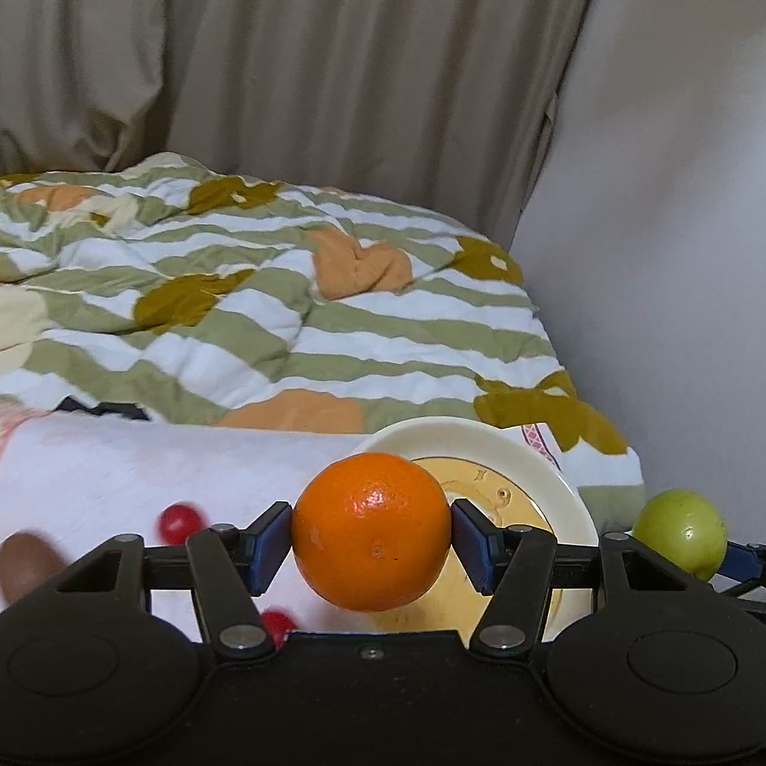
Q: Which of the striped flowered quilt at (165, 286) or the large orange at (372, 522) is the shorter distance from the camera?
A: the large orange
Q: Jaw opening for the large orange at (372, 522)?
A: 5.1 cm
